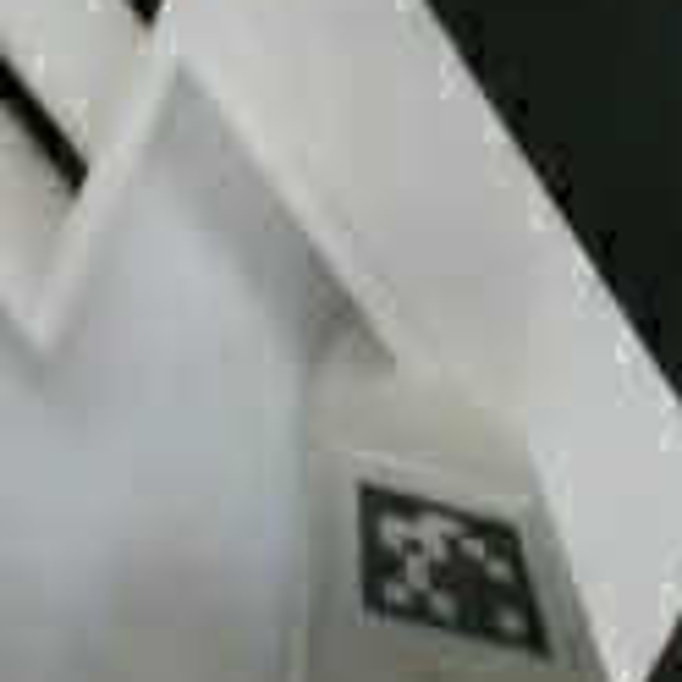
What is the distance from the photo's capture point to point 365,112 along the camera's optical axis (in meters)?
0.123

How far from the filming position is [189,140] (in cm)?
14.8

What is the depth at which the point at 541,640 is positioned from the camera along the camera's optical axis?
3.55 inches

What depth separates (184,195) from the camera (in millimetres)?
150

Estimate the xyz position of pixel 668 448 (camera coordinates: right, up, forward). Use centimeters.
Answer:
(5.1, -0.9, 13.3)

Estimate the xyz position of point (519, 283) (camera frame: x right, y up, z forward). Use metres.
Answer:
(0.027, 0.005, 0.128)

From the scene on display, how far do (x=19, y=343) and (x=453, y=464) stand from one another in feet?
0.261

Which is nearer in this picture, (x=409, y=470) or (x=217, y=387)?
(x=409, y=470)

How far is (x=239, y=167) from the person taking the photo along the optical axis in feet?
0.489

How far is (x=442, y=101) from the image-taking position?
12.3 cm

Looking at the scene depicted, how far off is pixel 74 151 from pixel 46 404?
0.084ft

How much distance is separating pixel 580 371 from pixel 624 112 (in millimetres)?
36

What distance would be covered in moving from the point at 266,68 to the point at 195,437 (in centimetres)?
4.9

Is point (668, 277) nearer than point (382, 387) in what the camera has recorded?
No

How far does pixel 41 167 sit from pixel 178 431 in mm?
33

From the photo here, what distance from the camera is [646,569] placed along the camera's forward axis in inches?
5.36

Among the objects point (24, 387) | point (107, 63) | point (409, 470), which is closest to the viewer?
point (409, 470)

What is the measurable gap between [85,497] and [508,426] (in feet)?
0.251

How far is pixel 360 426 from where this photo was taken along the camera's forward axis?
0.118 meters

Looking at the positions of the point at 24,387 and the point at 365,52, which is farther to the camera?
the point at 24,387

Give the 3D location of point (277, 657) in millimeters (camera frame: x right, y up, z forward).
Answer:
(-12, -34, 164)

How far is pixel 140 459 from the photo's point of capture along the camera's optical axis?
157mm

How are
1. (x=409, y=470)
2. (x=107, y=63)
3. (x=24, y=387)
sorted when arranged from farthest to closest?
(x=24, y=387) > (x=107, y=63) > (x=409, y=470)
